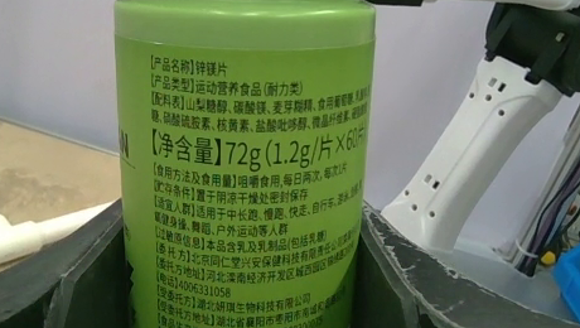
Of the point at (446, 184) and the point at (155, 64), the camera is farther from the point at (446, 184).
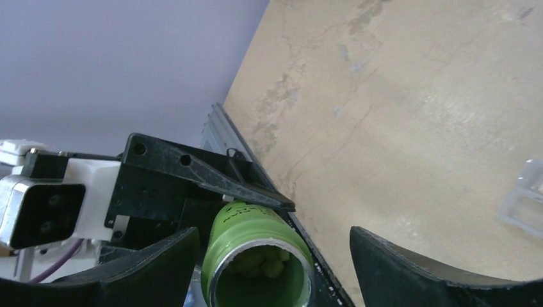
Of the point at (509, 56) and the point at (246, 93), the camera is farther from the point at (246, 93).
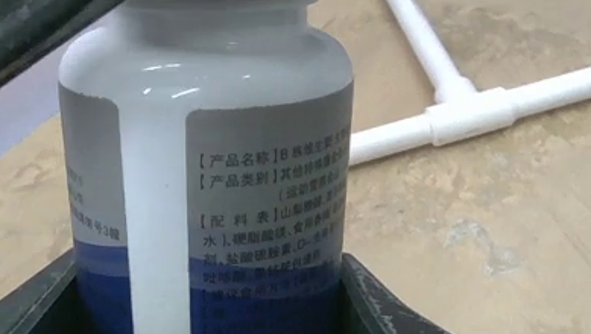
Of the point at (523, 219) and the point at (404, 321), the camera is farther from the point at (523, 219).
